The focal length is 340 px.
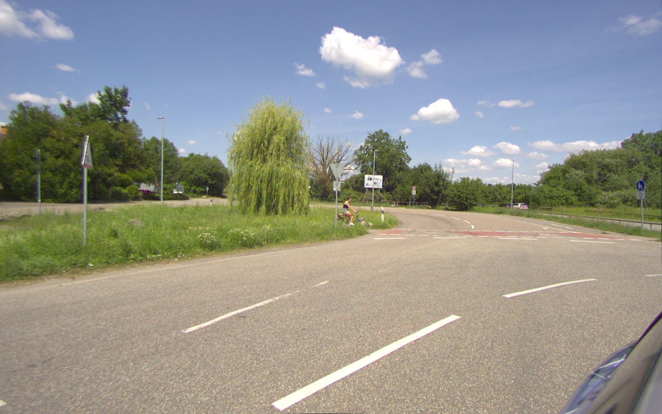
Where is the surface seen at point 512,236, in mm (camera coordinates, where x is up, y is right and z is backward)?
(-1456, 8347, -15322)

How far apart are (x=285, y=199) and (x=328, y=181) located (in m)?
43.3

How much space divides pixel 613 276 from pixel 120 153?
5194 centimetres

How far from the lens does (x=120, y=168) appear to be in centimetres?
4648

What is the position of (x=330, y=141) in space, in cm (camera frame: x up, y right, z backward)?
(1332, 96, -7669)

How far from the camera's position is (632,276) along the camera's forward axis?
7041 mm

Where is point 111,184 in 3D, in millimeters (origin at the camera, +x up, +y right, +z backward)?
(2120, -25772, -41102)

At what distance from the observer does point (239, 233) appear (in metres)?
10.7

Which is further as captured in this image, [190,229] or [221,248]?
[190,229]

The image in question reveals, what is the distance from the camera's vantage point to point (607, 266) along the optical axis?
8.20m

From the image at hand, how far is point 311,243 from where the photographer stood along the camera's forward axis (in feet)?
39.9

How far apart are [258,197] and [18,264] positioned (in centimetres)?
2062

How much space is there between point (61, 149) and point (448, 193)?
43498 millimetres

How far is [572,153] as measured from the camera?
252 feet

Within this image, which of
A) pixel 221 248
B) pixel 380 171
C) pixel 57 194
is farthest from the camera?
pixel 380 171

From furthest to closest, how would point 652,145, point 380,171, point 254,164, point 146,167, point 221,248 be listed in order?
1. point 652,145
2. point 380,171
3. point 146,167
4. point 254,164
5. point 221,248

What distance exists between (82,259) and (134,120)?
47.6m

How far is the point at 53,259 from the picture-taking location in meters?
6.85

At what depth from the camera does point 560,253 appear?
10323 mm

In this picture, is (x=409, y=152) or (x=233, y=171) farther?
(x=409, y=152)

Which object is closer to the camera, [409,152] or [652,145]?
[409,152]

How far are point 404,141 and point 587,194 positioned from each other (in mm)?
38717

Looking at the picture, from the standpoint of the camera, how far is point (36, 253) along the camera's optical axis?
7309mm
